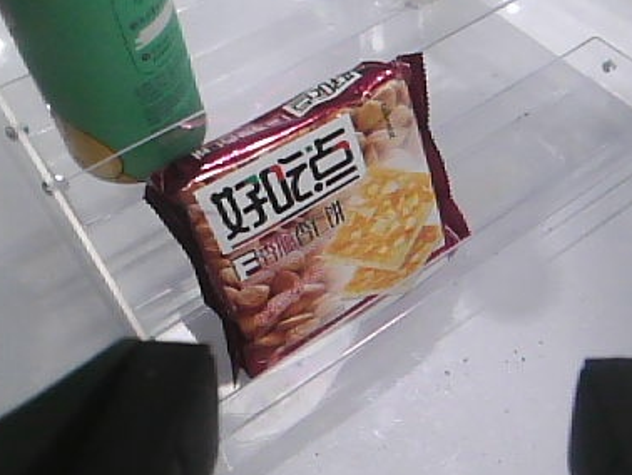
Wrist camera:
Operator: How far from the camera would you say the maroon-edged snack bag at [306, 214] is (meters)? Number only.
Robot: 0.381
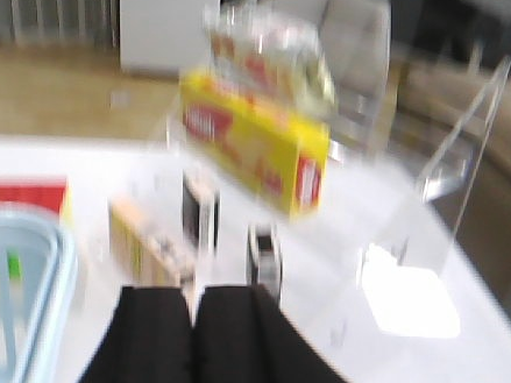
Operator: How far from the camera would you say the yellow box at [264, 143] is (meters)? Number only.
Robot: 0.535
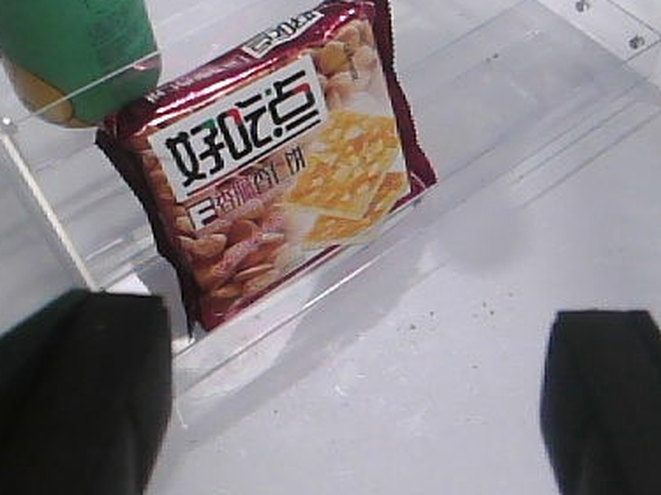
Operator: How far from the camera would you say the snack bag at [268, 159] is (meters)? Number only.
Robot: 0.384
